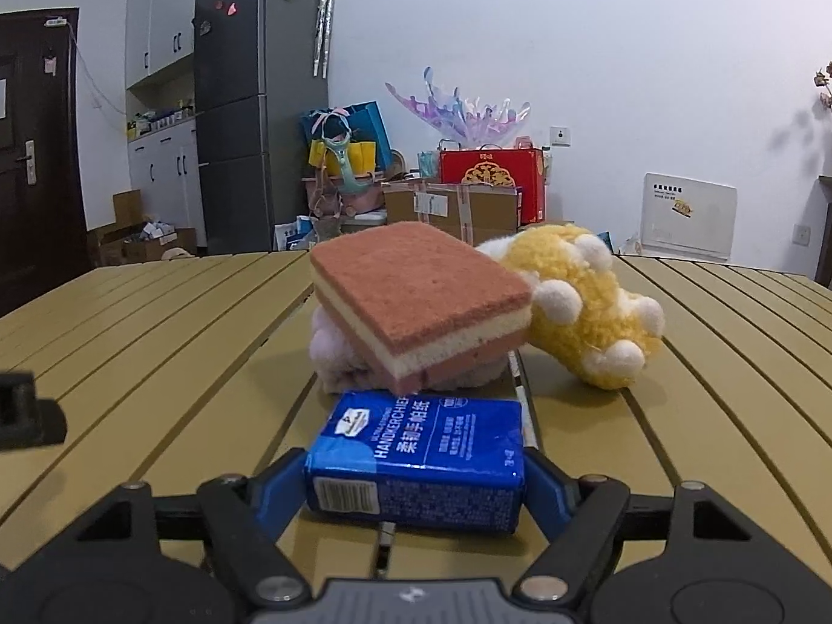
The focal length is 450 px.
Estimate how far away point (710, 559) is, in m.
0.06
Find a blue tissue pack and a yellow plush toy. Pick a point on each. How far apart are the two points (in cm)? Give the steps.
Blue tissue pack: at (428, 461), depth ≈ 12.8 cm
Yellow plush toy: at (602, 330), depth ≈ 20.6 cm
Gap across the image ≈ 9.7 cm
Depth gap = 20.6 - 12.8 = 7.8 cm
Straight-line distance = √(gap across the image² + depth gap²) = √(9.7² + 7.8²) = 12.4 cm
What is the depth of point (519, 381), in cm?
24.8
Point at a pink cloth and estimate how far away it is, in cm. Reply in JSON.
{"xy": [340, 368], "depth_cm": 22.5}
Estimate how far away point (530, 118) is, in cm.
179.5
